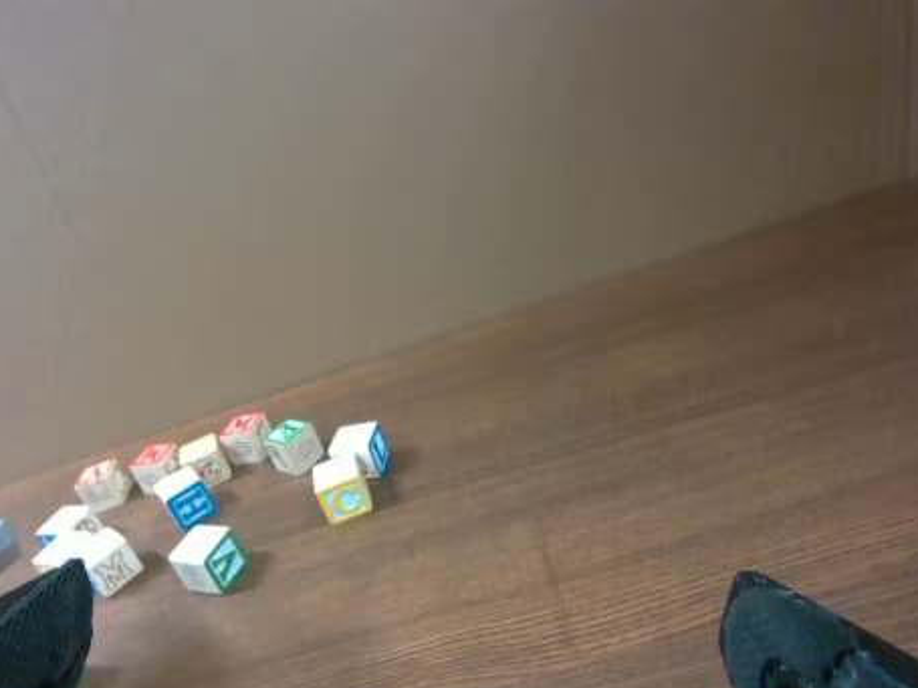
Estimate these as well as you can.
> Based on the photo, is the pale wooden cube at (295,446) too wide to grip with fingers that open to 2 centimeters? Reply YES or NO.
YES
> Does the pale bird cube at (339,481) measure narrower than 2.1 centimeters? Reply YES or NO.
NO
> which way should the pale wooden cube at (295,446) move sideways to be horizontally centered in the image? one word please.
right
